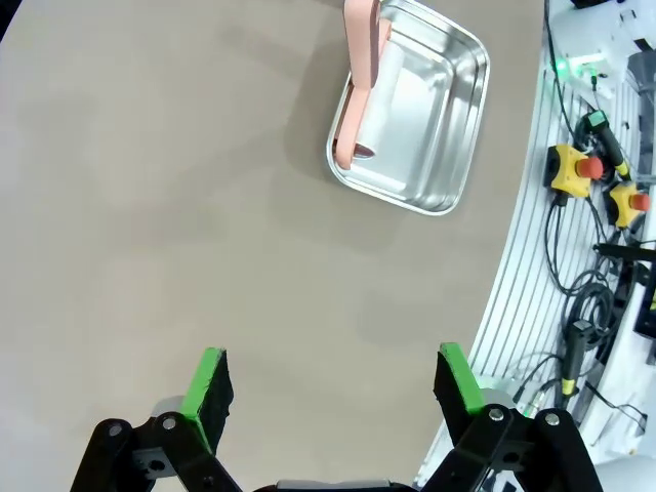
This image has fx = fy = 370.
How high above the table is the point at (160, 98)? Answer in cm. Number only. 0.0
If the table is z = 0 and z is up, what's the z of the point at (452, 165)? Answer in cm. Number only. 3.7
